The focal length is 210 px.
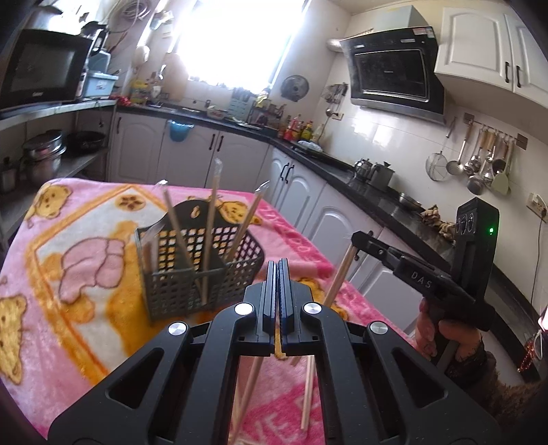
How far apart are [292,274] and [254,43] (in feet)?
7.52

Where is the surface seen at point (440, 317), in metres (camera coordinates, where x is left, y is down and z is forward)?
(-0.162, 0.096, 0.139)

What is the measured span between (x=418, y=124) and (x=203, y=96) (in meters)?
1.84

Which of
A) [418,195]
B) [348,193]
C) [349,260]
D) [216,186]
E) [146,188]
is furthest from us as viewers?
[418,195]

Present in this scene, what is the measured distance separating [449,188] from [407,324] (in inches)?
31.06

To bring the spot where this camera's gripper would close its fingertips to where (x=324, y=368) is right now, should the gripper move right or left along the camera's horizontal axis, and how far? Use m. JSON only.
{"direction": "right", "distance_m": 0.017}

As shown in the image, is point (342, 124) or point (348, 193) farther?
point (342, 124)

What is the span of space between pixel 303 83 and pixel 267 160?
1072 millimetres

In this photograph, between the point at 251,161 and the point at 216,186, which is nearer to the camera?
the point at 216,186

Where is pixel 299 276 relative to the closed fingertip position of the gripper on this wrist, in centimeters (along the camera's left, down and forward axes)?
(-6.1, 10.1, 34.8)

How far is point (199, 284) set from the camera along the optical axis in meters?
0.28

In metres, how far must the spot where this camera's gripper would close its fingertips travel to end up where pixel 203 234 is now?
0.21

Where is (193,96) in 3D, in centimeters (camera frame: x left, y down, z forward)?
(77.2, -117.7, 168.4)

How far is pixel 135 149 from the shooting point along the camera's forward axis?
1.27 meters

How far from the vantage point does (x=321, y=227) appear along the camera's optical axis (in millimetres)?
953

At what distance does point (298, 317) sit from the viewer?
0.07 meters

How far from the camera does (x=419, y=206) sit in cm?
89.7

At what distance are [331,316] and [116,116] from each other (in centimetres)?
172.1

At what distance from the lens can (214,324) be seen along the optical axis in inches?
2.60

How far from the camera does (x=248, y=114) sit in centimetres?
191.6

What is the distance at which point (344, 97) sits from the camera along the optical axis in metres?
1.71

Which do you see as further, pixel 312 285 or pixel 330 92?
pixel 330 92

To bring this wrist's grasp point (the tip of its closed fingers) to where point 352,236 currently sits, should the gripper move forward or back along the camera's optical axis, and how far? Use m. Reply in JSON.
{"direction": "forward", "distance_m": 0.090}

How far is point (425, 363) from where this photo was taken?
0.04 metres

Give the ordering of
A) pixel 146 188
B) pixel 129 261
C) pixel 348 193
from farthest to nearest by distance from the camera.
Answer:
pixel 348 193 → pixel 146 188 → pixel 129 261

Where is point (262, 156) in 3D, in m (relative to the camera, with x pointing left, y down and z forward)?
(0.086, -0.493, 1.651)

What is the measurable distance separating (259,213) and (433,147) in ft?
3.56
